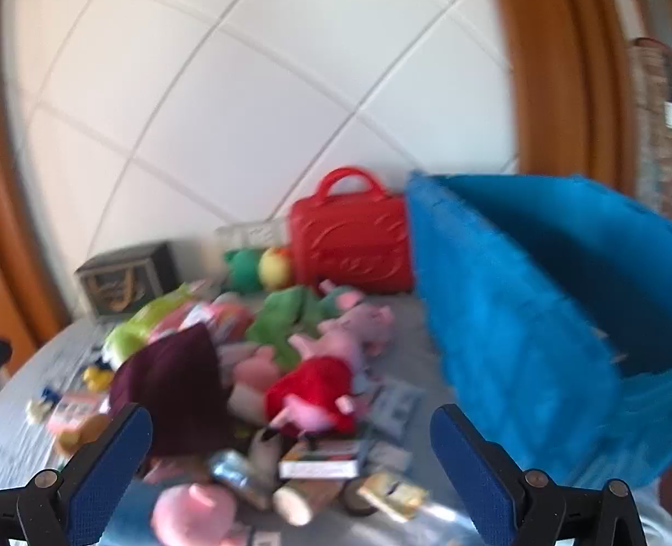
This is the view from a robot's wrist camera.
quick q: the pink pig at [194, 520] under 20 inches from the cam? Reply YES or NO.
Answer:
YES.
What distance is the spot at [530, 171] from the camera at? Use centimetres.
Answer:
77.3 centimetres.
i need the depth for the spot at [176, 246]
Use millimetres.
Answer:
884 millimetres.
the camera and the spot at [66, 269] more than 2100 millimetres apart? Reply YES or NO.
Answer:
NO.
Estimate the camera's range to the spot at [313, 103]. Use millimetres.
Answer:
770 millimetres.
